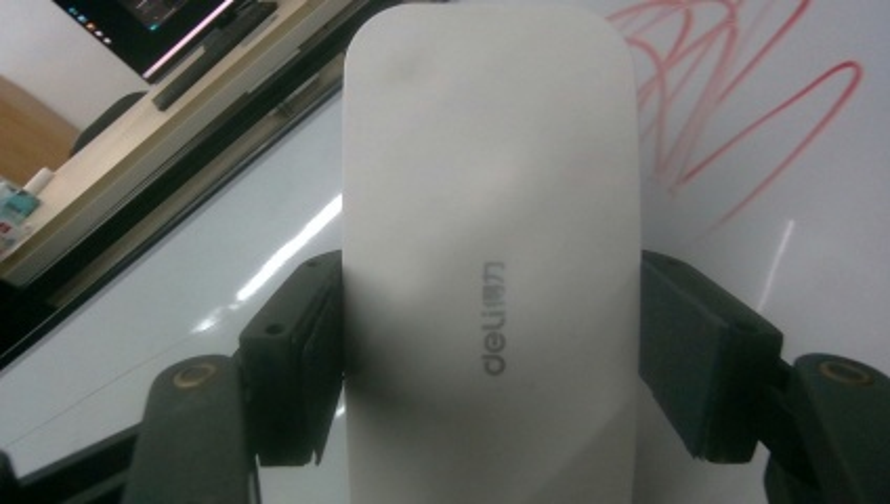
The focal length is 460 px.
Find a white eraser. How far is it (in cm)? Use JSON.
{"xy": [494, 229], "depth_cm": 9.3}
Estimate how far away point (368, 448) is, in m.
0.092
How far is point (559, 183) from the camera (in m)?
0.093
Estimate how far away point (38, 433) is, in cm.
12.1
